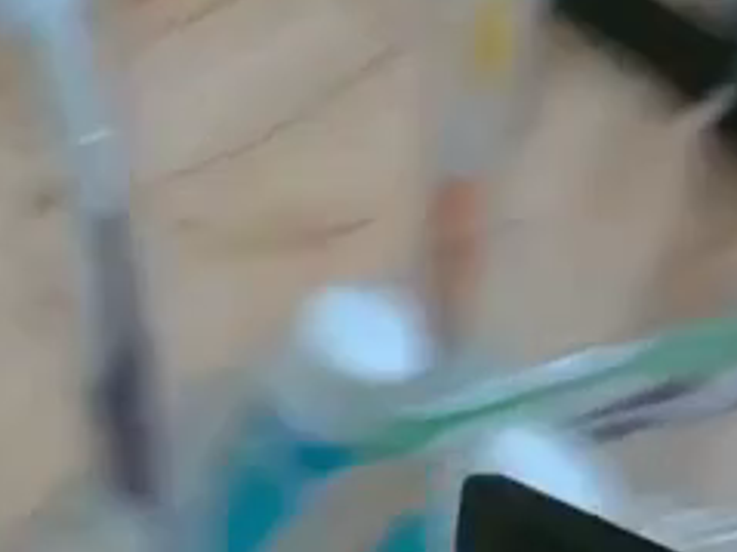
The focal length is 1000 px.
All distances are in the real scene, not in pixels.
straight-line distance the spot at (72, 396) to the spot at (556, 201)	25.0 centimeters
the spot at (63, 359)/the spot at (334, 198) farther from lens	the spot at (334, 198)
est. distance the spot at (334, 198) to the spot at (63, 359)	14.1 centimeters
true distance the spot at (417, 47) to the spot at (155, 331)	24.6 centimeters
